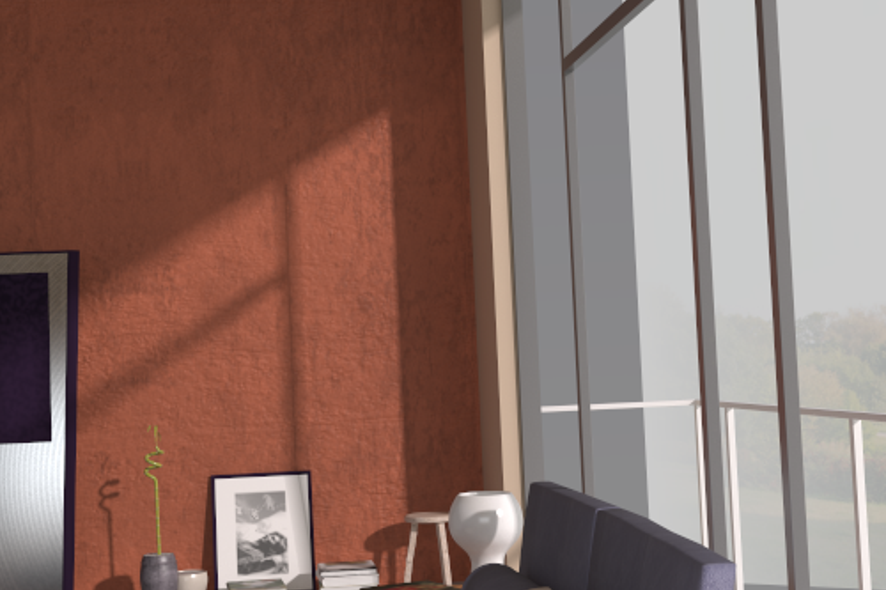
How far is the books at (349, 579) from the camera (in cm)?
689.5
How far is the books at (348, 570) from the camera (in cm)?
690.3
